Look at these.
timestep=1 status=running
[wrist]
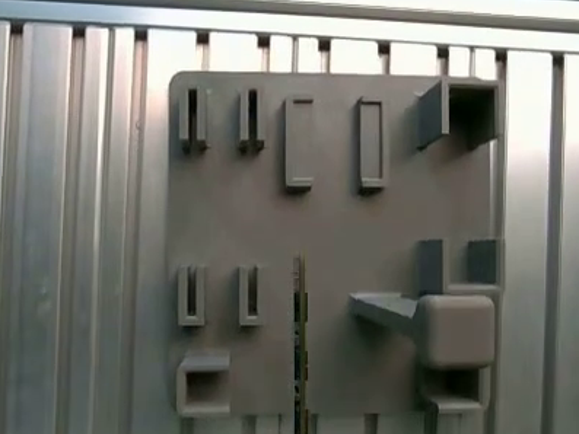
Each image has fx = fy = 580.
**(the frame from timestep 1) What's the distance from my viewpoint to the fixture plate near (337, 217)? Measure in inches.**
14.6 in

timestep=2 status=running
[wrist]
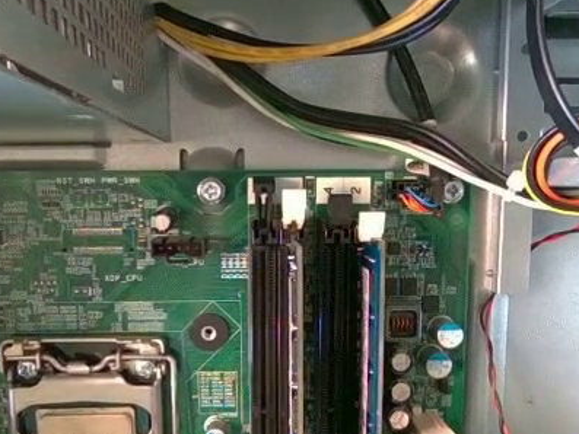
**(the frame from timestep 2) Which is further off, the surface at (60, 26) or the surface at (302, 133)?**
the surface at (302, 133)

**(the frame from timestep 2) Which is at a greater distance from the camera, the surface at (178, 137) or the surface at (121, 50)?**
the surface at (178, 137)

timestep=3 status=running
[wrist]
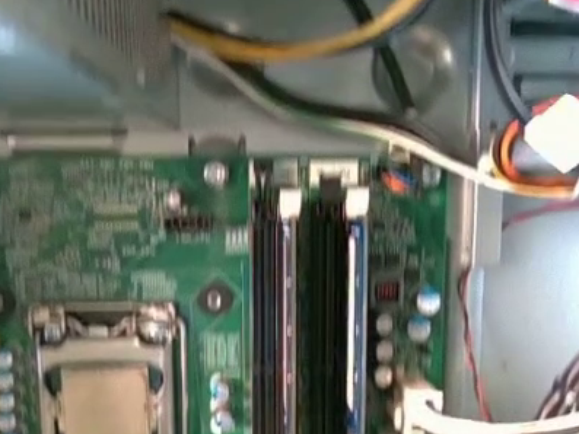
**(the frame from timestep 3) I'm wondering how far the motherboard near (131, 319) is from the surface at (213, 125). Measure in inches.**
2.9 in

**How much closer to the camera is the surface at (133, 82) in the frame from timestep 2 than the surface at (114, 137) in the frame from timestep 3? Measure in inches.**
2.9 in

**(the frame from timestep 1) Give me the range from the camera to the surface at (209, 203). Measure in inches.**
14.3 in

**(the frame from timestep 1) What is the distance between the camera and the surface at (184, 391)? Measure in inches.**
12.6 in

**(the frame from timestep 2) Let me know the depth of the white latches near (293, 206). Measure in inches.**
6.3 in

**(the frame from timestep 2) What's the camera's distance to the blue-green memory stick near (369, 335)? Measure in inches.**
6.1 in

